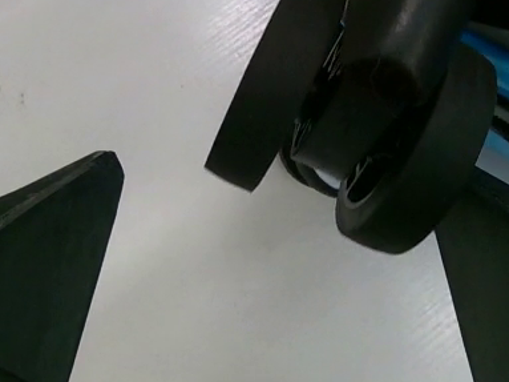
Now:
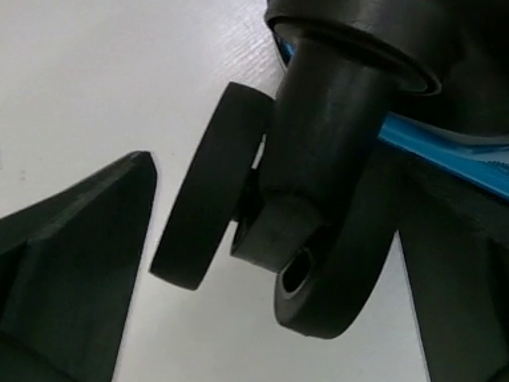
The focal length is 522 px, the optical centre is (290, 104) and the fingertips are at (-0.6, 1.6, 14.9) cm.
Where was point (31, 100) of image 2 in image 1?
[34, 21]
